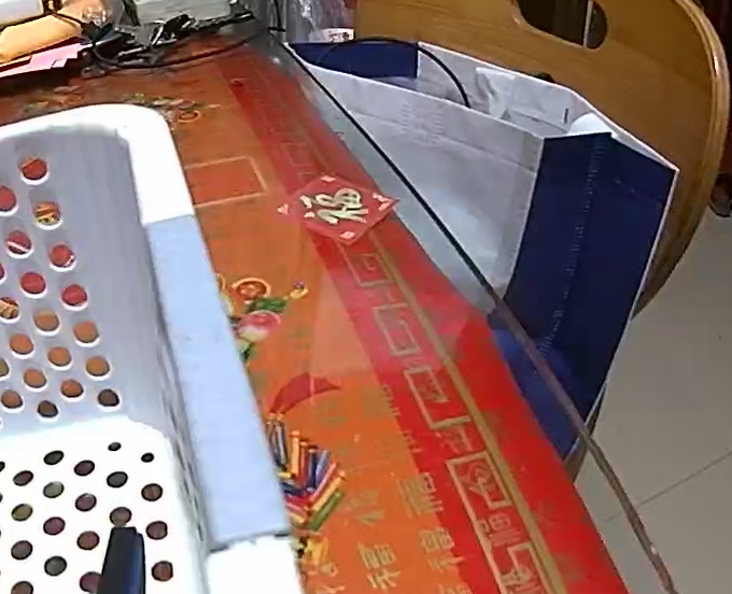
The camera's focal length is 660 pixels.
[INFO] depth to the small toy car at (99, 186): No small toy car in this image
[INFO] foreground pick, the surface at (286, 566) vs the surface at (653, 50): The surface at (286, 566)
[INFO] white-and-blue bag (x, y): (516, 144)
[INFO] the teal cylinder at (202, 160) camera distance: Not visible
